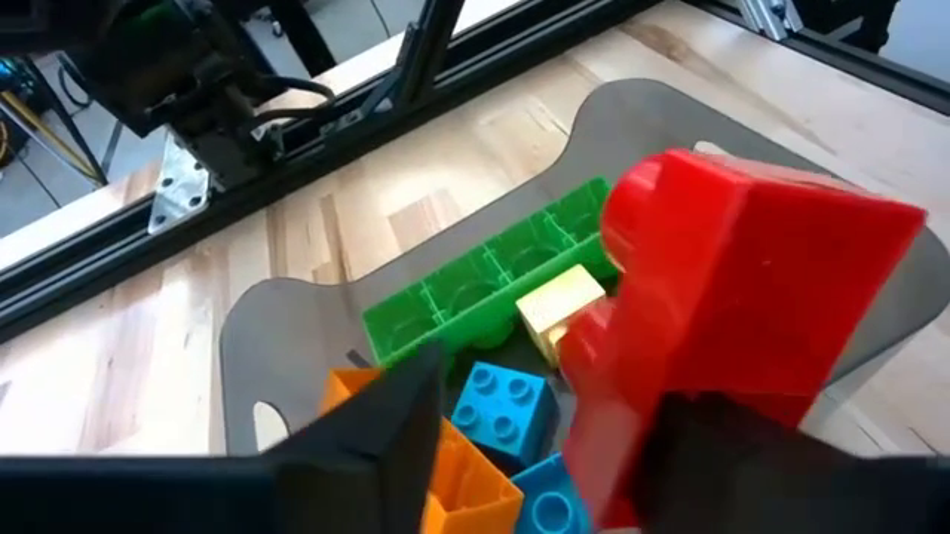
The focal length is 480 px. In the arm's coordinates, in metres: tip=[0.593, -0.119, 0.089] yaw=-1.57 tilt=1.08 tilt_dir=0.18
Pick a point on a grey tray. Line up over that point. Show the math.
Grey tray: pixel (291, 331)
Going straight down, the gripper lands at: (588, 485)
Offset right in the picture ≈ -0.101 m
Offset up in the picture ≈ 0.049 m
Picture right, in the arm's axes = (cos(yaw), sin(yaw)) = (cos(-1.57), sin(-1.57)) = (0.001, -1.000)
Picture up, in the arm's axes = (-sin(yaw), cos(yaw)) = (1.000, 0.001)
Move = offset right · picture right + offset up · picture up = -0.101 · (0.001, -1.000) + 0.049 · (1.000, 0.001) = (0.049, 0.101) m
New position = tip + move = (0.593, -0.119) + (0.049, 0.101) = (0.642, -0.018) m
Distance to move = √(0.049² + 0.101²) = 0.112 m
Lined up before moving (within 0.02 m)? 0.112 ≥ 0.02, so no
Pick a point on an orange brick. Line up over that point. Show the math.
Orange brick: pixel (472, 502)
Going straight down, the gripper lands at: (588, 485)
Offset right in the picture ≈ -0.033 m
Offset up in the picture ≈ -0.013 m
Picture right, in the arm's axes = (cos(yaw), sin(yaw)) = (cos(-1.57), sin(-1.57)) = (0.001, -1.000)
Picture up, in the arm's axes = (-sin(yaw), cos(yaw)) = (1.000, 0.001)
Move = offset right · picture right + offset up · picture up = -0.033 · (0.001, -1.000) + (-0.013) · (1.000, 0.001) = (-0.013, 0.033) m
New position = tip + move = (0.593, -0.119) + (-0.013, 0.033) = (0.580, -0.086) m
Distance to move = √((-0.013)² + 0.033²) = 0.035 m
Lined up before moving (within 0.02 m)? 0.035 ≥ 0.02, so no
